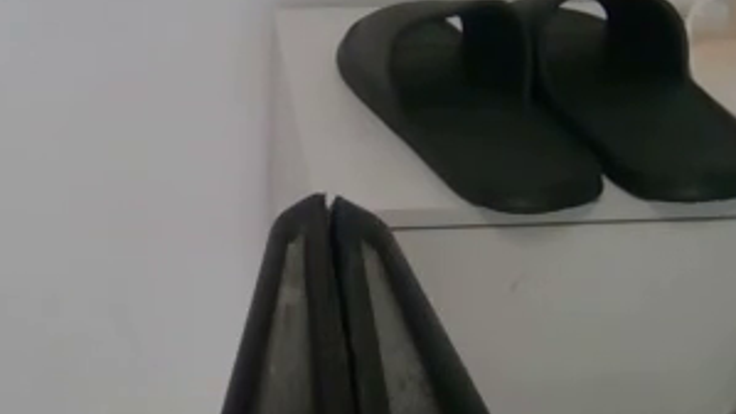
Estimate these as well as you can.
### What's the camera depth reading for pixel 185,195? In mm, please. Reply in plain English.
Pixel 185,195 sits about 616 millimeters away.

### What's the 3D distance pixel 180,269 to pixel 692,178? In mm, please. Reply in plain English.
They're about 421 millimeters apart.

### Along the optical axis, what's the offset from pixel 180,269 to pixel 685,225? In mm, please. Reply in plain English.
That's about -284 millimeters.

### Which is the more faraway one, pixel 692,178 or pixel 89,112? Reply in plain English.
Pixel 89,112, it's more distant.

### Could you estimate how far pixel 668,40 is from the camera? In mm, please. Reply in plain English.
Its depth is about 422 millimeters.

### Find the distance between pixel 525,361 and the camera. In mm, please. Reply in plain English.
It's about 388 millimeters away.

